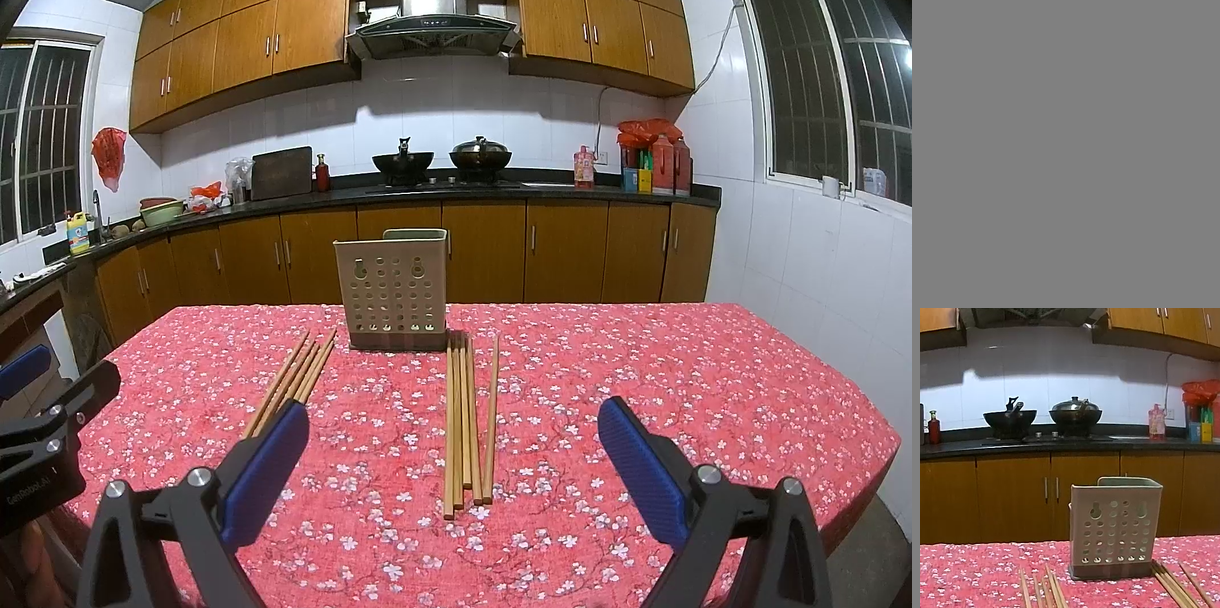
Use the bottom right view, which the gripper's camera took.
Question: Which is the far one, the red flowered cloth seen at (939, 599) or pixel (1115, 351)?
Answer: pixel (1115, 351)

Question: Say the depth of the beige perforated utensil holder seen at (1116, 527). Use meters. Digits only.
Answer: 0.43

Question: Determine the distance from the red flowered cloth seen at (939, 599) to the dark counter carrying pots seen at (951, 449). Use meters. Digits only.
Answer: 1.28

Question: am i right that the dark counter carrying pots seen at (951, 449) is further from camera than pixel (1071, 363)
Answer: no

Question: Distance between pixel (1115, 351) and the beige perforated utensil holder seen at (1116, 527) please
Use meters. Digits only.
Answer: 1.99

Question: From pixel (1147, 502), how far is pixel (923, 523)? Use meters. Digits only.
Answer: 1.37

Question: Is the distance from the camera to pixel (1147, 502) smaller than the distance from the camera to pixel (1133, 355)?
Answer: yes

